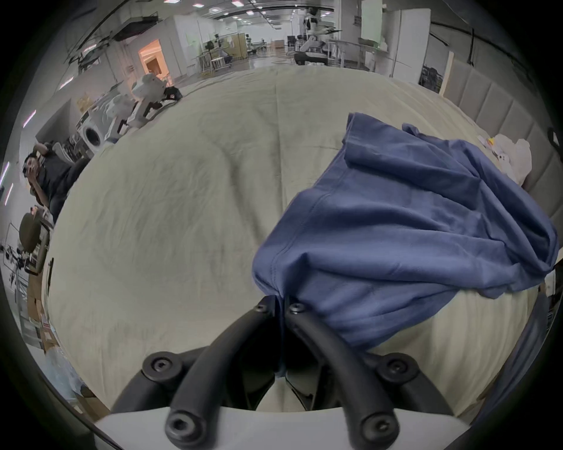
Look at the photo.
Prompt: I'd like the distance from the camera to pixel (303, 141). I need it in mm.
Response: Approximately 185 millimetres.

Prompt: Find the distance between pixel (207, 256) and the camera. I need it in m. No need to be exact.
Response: Approximately 0.12 metres.

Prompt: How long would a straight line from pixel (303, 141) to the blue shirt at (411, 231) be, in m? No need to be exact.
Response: Approximately 0.15 metres.

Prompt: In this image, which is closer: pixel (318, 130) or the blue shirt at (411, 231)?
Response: The blue shirt at (411, 231).

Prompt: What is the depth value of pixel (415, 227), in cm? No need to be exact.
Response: Approximately 12 centimetres.

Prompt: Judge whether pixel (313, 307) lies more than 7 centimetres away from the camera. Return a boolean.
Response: True

